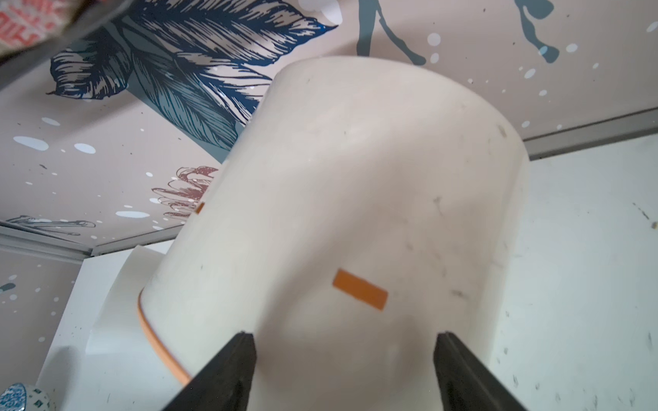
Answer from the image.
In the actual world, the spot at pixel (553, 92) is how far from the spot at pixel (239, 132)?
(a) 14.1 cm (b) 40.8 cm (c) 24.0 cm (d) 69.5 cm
(b) 40.8 cm
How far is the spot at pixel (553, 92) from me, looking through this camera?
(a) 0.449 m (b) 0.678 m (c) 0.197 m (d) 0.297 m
(d) 0.297 m
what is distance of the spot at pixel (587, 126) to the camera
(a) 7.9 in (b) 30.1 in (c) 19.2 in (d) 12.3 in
(d) 12.3 in
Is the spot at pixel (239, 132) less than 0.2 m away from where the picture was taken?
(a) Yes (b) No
(b) No
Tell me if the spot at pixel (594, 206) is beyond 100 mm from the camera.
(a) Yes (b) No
(a) Yes
